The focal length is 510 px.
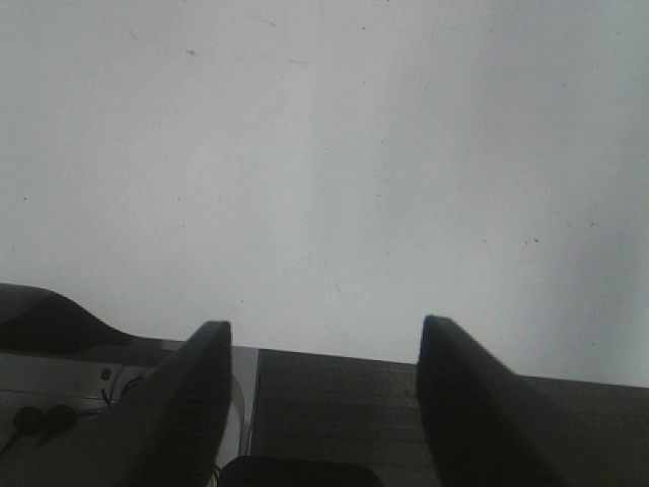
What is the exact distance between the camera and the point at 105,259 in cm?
29.1

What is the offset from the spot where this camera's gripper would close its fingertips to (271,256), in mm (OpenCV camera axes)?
(-31, -13, 173)

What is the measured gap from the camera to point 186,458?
3.29 inches

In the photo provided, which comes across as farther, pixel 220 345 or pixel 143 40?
pixel 143 40

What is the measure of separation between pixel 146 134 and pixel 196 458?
0.221 meters

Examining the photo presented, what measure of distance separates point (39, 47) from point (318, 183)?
0.530 feet

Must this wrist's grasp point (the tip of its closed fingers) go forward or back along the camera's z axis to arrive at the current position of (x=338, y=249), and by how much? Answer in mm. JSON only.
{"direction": "forward", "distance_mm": 173}

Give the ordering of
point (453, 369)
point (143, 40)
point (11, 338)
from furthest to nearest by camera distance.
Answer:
point (11, 338) > point (143, 40) > point (453, 369)

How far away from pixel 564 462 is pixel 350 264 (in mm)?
232

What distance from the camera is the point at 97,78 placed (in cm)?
27.0

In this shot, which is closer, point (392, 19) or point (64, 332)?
point (392, 19)

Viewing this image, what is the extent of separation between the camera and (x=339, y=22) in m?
0.268

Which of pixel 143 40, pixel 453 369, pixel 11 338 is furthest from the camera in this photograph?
pixel 11 338

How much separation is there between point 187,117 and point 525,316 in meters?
0.227

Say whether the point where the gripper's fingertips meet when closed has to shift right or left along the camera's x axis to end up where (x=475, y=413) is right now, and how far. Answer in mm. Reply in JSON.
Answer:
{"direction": "right", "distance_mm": 25}

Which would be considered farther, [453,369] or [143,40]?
[143,40]

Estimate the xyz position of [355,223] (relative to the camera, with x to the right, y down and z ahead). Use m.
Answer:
(0.018, -0.001, 0.291)

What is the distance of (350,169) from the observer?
11.19 inches

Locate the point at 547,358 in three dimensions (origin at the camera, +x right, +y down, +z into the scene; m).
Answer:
(0.135, 0.082, 0.312)

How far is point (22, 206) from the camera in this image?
11.14 inches

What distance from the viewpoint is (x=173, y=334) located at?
0.988 feet

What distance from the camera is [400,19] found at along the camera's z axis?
0.881ft

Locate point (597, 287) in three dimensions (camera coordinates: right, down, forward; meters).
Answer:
(0.162, 0.037, 0.304)

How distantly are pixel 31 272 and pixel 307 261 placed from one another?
0.514 feet

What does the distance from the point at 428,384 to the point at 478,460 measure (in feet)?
0.088

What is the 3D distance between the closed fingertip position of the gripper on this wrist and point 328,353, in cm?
19.2

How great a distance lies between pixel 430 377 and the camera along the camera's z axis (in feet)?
0.361
